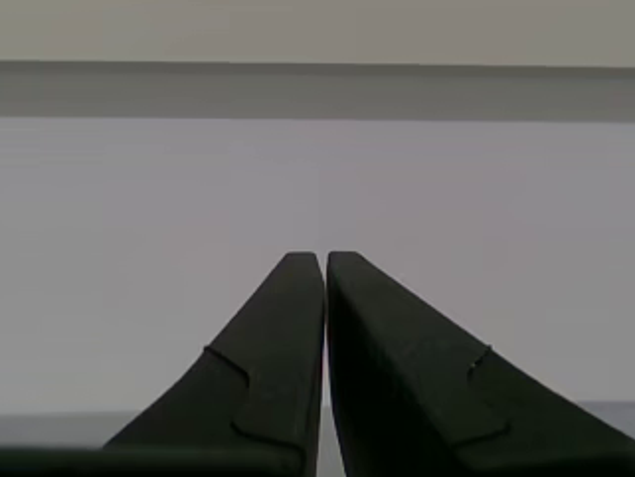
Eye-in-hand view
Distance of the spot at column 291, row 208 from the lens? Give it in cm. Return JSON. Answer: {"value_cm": 56.4}
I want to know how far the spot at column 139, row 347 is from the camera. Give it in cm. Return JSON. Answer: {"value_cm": 60.1}
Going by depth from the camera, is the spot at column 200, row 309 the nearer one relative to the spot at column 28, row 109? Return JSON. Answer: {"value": false}
